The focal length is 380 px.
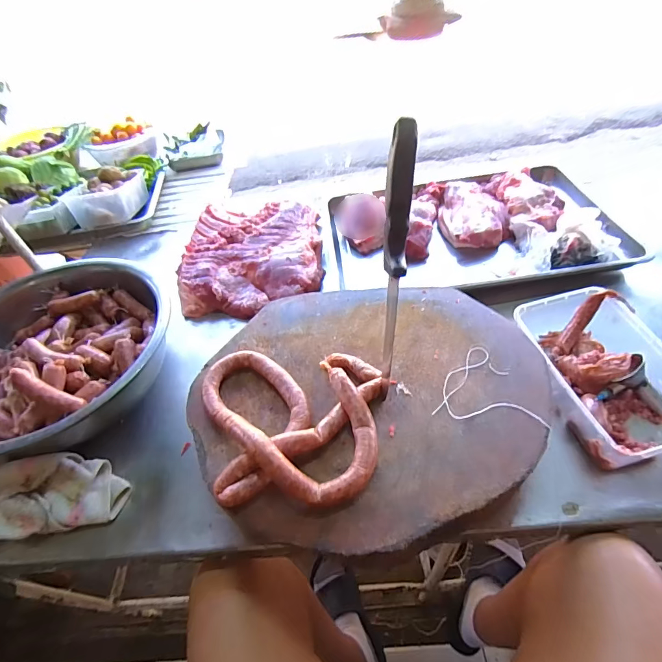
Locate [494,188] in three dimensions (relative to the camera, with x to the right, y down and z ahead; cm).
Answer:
(38.2, -33.2, 88.1)

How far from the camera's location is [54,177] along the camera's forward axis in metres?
1.083

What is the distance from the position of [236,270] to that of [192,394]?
34.2 centimetres

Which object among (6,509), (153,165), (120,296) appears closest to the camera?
(6,509)

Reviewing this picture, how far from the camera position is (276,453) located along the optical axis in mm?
399

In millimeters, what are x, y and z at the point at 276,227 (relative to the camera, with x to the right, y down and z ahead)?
(-121, -229, 837)

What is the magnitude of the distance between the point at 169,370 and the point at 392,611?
0.838 m

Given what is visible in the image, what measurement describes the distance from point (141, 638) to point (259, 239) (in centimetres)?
117.4

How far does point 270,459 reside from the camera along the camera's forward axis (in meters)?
0.395

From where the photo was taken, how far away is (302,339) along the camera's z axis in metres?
0.569

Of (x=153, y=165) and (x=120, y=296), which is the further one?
(x=153, y=165)

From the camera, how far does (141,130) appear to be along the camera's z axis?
125.7cm

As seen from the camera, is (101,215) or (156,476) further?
(101,215)

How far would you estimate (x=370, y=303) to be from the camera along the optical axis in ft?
1.985

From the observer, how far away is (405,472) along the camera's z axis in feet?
1.381

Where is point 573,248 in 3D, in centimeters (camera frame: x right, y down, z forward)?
(44.1, -14.9, 68.6)

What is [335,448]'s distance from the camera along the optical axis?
1.484ft

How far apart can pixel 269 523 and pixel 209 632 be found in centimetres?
15.5

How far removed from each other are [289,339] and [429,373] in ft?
0.694

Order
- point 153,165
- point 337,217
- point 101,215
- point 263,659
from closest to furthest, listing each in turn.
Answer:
point 263,659, point 337,217, point 101,215, point 153,165

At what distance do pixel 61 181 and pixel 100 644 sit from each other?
1302 mm

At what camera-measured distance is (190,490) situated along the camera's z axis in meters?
0.531
